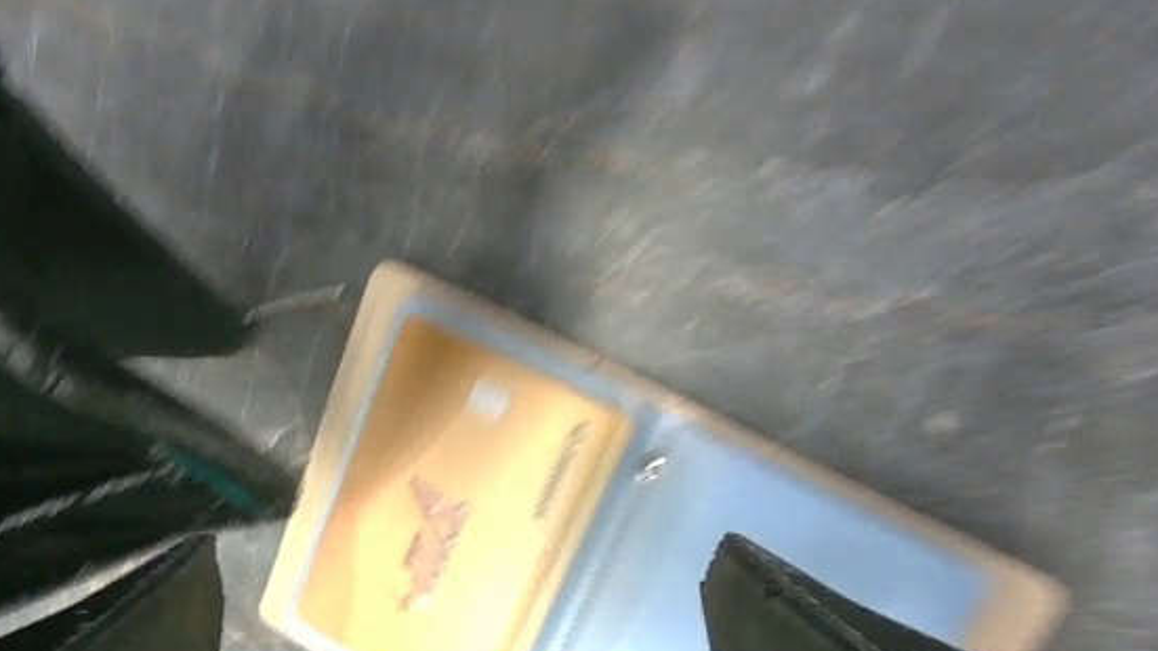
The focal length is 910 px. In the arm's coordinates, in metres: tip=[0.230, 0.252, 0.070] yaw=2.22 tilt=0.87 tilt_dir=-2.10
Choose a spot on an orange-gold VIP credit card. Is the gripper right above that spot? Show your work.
Orange-gold VIP credit card: at (486, 448)
Spot straight below the gripper: (572, 501)
Offset right in the image: about -0.020 m
Offset up in the image: about 0.012 m
Image right, in the arm's axes = (cos(yaw), sin(yaw)) = (cos(2.22), sin(2.22)) = (-0.605, 0.797)
Image up, in the arm's axes = (-sin(yaw), cos(yaw)) = (-0.797, -0.605)
Move = offset right * image right + offset up * image up = -0.020 * (-0.605, 0.797) + 0.012 * (-0.797, -0.605) = (0.003, -0.023) m
New position = tip + move = (0.230, 0.252) + (0.003, -0.023) = (0.233, 0.229) m
Length of the move = sqrt(0.003^2 + (-0.023)^2) = 0.023 m
Lined up (within 0.02 m)? 0.023 >= 0.02, so no
